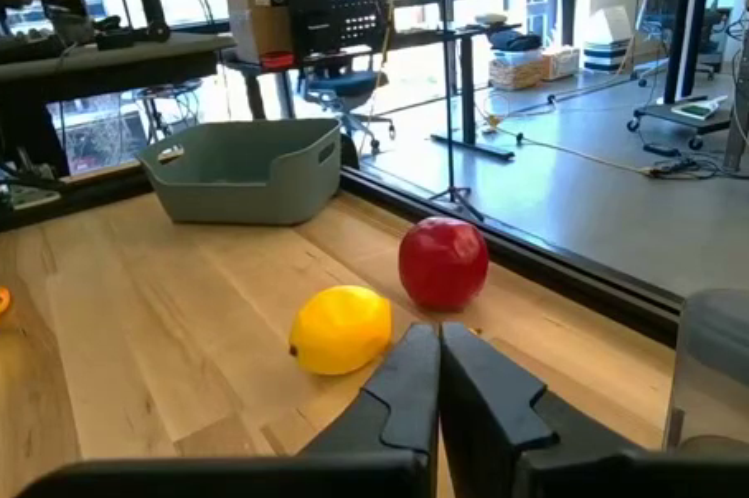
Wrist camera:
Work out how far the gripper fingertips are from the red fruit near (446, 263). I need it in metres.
0.260 m.
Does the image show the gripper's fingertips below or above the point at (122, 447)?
Above.
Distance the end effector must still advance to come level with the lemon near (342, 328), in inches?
7.3 in.
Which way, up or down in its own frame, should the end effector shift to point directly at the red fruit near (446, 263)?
Down.
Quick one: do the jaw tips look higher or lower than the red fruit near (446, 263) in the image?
Lower.
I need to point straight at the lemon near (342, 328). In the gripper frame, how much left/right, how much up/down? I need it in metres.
Left 0.042 m, then down 0.098 m.
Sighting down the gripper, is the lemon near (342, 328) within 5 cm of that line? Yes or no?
No.
